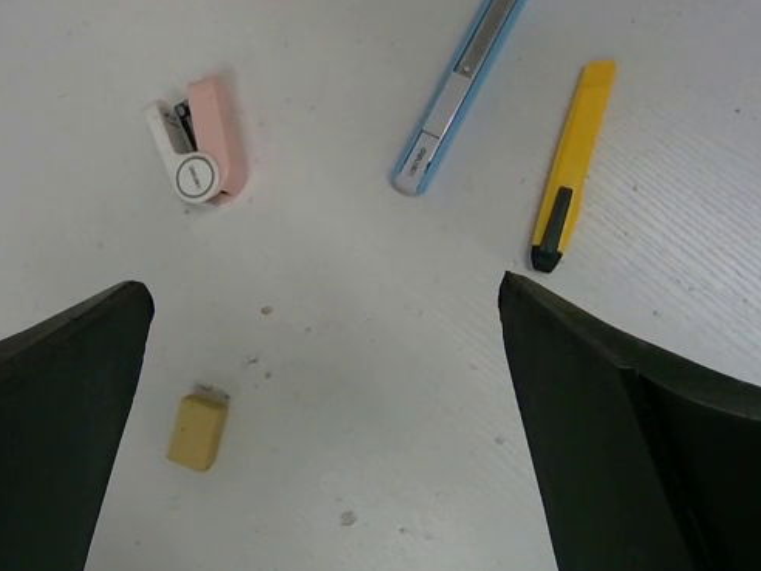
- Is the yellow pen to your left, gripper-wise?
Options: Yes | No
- No
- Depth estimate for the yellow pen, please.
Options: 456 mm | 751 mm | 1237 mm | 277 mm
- 277 mm
